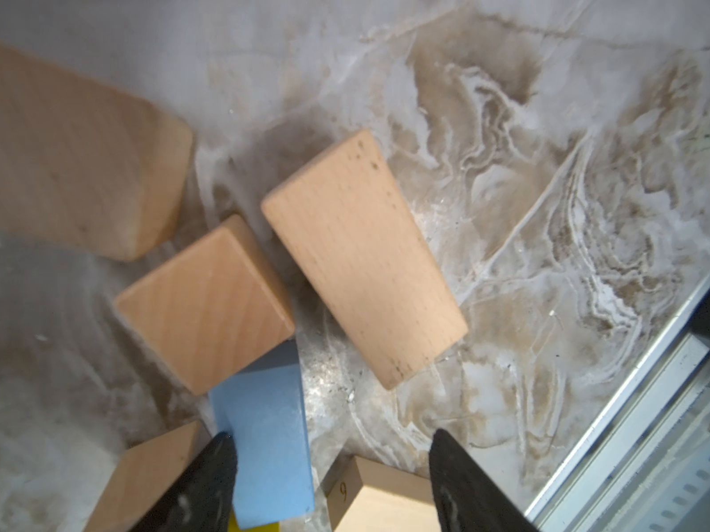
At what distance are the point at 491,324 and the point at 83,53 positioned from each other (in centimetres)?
15.3

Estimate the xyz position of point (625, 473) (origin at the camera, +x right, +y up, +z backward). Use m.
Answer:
(0.155, -0.112, -0.182)

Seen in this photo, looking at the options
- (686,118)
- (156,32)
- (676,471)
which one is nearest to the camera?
(156,32)

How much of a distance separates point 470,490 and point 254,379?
0.203ft

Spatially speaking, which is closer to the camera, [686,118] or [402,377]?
[402,377]

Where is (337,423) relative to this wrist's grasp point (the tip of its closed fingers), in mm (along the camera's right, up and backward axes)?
(0, -7, -25)

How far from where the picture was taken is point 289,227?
65 mm

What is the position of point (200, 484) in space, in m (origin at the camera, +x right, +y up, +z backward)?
(-0.038, -0.050, -0.069)

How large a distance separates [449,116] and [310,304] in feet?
0.242

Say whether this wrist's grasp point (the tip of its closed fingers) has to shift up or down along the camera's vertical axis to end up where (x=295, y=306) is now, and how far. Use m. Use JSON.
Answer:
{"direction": "up", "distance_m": 0.039}

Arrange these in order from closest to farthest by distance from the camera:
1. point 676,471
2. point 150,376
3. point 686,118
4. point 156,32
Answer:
1. point 156,32
2. point 150,376
3. point 686,118
4. point 676,471

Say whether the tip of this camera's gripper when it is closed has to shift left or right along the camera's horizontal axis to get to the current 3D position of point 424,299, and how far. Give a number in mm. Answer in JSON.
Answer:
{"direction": "right", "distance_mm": 25}

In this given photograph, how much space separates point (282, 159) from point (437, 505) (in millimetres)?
105

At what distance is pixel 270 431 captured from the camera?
0.310 feet

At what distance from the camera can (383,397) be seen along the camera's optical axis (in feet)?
0.400

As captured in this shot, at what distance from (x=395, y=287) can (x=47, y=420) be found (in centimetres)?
11.8

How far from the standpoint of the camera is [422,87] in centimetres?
9.5

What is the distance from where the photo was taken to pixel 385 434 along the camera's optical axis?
0.418 ft

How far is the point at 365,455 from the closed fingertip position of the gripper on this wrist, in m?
0.043

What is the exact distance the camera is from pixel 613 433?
0.560 ft

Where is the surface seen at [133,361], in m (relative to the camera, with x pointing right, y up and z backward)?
(-0.072, -0.029, -0.091)

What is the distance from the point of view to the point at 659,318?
15.4cm

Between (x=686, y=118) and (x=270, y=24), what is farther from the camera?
(x=686, y=118)

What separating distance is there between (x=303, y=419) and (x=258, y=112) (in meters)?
0.090

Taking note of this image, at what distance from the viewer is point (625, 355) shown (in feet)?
0.510

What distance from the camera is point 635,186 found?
0.129 m

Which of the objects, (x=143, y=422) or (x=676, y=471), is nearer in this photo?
(x=143, y=422)
